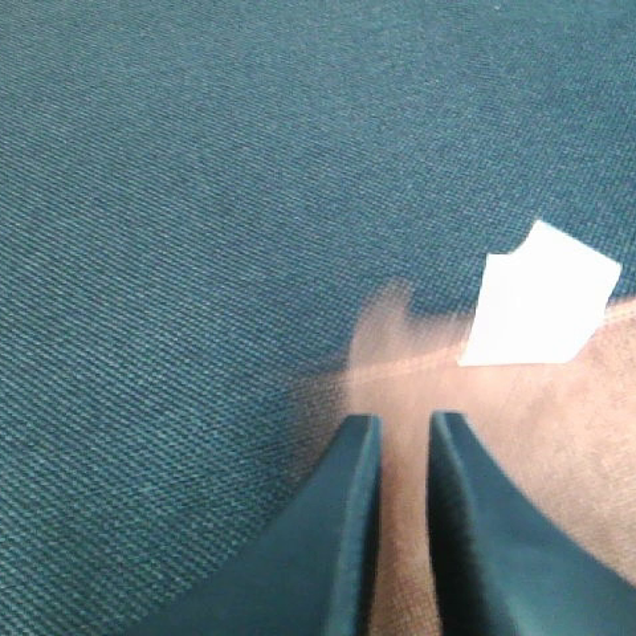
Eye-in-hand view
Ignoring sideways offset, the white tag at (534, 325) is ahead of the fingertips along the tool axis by 0.07 m.
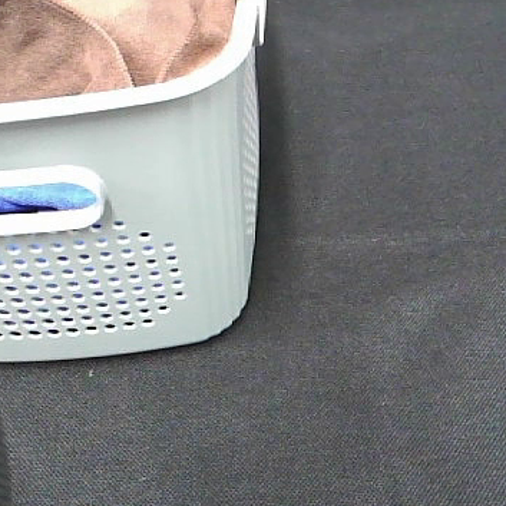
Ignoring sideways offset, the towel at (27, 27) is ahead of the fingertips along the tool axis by 0.38 m.
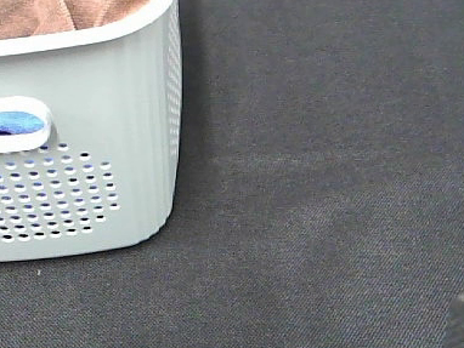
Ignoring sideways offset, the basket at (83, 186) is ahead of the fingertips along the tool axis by 0.23 m.
